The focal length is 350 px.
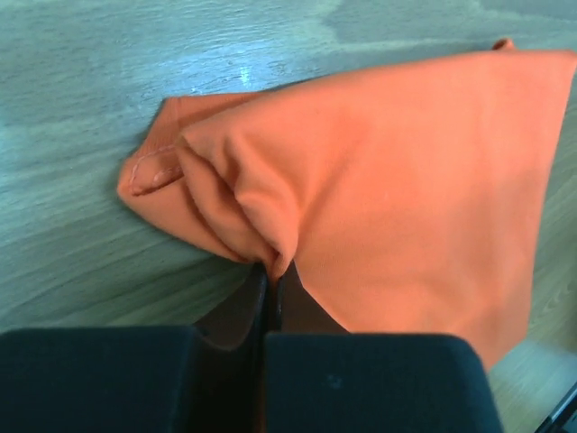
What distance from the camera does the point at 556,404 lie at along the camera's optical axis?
448 millimetres

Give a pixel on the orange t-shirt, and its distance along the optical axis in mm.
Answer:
[407, 181], 182 mm

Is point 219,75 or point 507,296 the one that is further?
point 507,296

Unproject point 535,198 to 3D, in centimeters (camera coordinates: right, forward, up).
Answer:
(18.1, 25.9, 1.6)

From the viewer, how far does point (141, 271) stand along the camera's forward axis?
0.126m

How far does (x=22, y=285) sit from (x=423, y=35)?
7.80 inches

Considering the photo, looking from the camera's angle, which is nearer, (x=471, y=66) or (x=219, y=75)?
(x=219, y=75)

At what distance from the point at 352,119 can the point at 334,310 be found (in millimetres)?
91

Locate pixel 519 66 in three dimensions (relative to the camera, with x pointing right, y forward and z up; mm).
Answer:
(138, 210, 93)

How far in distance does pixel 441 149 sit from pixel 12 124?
186 millimetres

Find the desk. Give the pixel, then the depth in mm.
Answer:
(81,108), 106 mm

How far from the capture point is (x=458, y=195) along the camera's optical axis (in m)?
0.209

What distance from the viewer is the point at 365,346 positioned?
0.032 m

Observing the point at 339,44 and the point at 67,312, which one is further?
the point at 339,44

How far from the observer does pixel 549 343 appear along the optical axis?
15.00 inches

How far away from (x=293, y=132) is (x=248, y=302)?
0.228 feet

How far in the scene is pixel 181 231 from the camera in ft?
0.415

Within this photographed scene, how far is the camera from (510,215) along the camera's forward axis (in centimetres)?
24.6

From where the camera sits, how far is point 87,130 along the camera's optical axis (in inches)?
4.23
